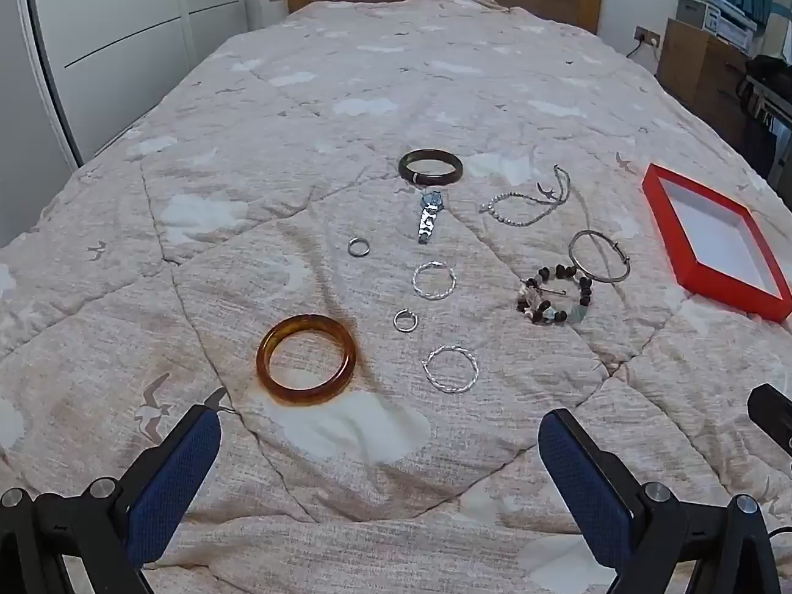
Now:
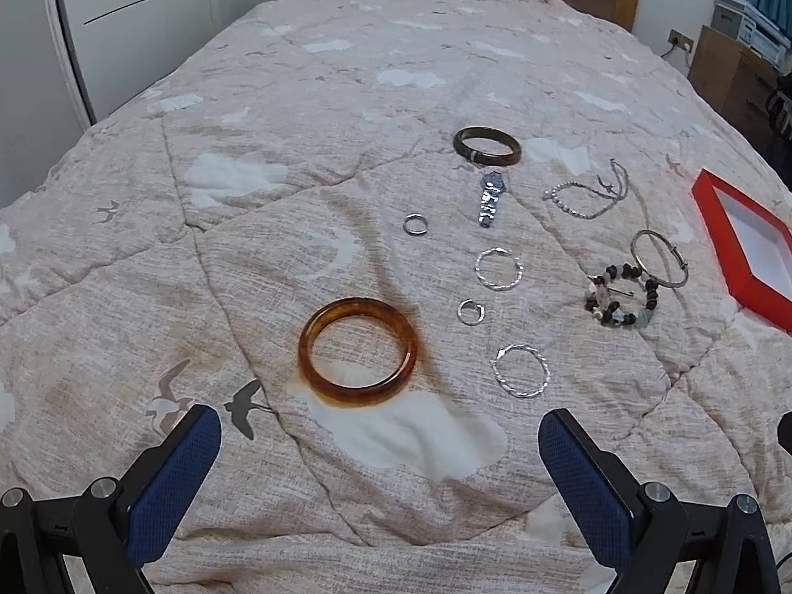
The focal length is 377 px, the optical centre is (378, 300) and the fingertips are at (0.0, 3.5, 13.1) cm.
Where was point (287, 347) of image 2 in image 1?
[248, 359]
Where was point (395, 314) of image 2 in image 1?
[337, 326]
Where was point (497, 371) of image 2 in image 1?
[428, 371]
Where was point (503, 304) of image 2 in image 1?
[435, 311]
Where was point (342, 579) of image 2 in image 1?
[291, 550]
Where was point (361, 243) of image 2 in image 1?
[310, 266]
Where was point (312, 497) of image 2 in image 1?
[268, 482]
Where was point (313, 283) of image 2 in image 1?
[270, 304]
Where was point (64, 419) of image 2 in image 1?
[67, 430]
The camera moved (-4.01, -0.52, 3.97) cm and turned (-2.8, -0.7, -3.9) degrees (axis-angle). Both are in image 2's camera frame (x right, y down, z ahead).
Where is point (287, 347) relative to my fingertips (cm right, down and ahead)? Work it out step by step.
Match in image 1: (248, 359)
Lens distortion: too large to triangulate
Depth ≈ 23.5 cm
Right of the camera = (x - centre x) · depth / focal length = (287 - 378) · 23.5 / 377 = -5.7 cm
Down from the camera = (y - centre y) · depth / focal length = (347 - 300) · 23.5 / 377 = 2.9 cm
From the fingertips = (right, down, depth) - fingertips = (-5.7, 2.9, 23.5) - (0.0, 3.5, 13.1) = (-5.7, -0.6, 10.4) cm
If I closed now, would that point be between the fingertips? no
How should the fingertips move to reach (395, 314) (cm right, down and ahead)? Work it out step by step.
Match in image 1: (337, 326)
Lens distortion: small
With the camera's turn undone = (337, 326) rotated by (2.8, 0.7, 3.9) degrees = (341, 305)
Shift in x = 341 - 395 = -54 px
Pixels from centre = 341 - 378 = -37 px
Depth = (focal length · move right - pixels from centre · move ahead) / shift = (377 · (-4.01) - (-37) · 3.97) / (-54) = (-1511.77 - (-146.89)) / (-54) = -1364.88 / (-54) = 25.3 cm
Right of the camera = (x - centre x) · depth / focal length = (395 - 378) · 25.3 / 377 = 1.1 cm
Down from the camera = (y - centre y) · depth / focal length = (314 - 300) · 25.3 / 377 = 0.9 cm
From the fingertips = (right, down, depth) - fingertips = (1.1, 0.9, 25.3) - (0.0, 3.5, 13.1) = (1.1, -2.6, 12.2) cm
If I closed now, would that point be between the fingertips? no
